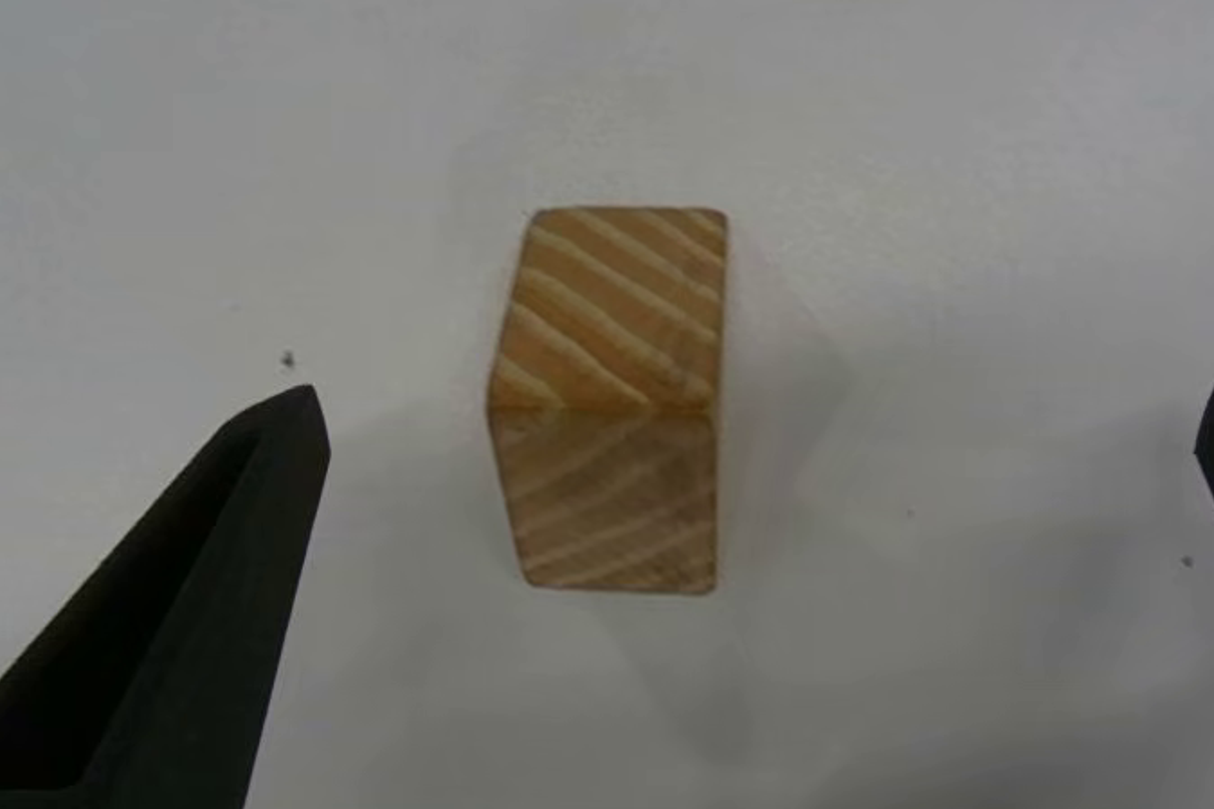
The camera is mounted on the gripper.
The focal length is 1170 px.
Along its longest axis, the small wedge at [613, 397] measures 2 in.
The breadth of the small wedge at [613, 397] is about 1 in.
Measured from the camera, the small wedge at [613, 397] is 5 in away.
